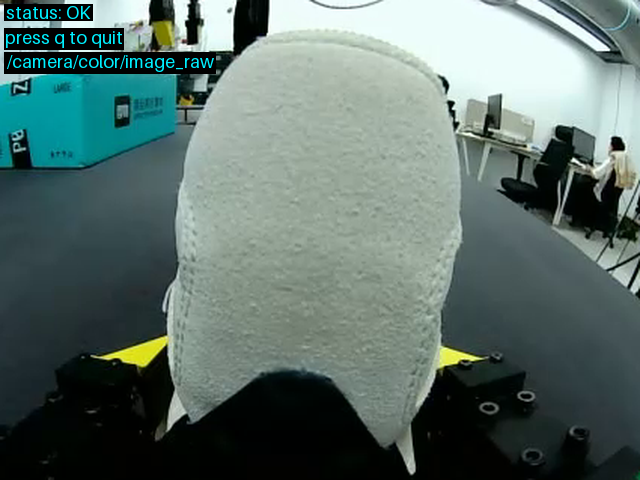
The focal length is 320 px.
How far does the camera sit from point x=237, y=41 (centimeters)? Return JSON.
{"result_cm": 197.8}

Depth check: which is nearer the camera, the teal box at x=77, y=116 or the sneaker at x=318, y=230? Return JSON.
{"result": "sneaker"}

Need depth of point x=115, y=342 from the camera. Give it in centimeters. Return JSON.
{"result_cm": 12.6}

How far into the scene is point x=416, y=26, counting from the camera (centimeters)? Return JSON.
{"result_cm": 264.7}

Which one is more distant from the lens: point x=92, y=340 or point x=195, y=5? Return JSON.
{"result": "point x=195, y=5"}

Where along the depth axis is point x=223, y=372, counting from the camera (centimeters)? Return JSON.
{"result_cm": 6.1}

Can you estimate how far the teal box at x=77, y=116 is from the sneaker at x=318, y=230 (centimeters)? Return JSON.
{"result_cm": 48.1}

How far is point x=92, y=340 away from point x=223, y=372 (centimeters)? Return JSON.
{"result_cm": 11.2}

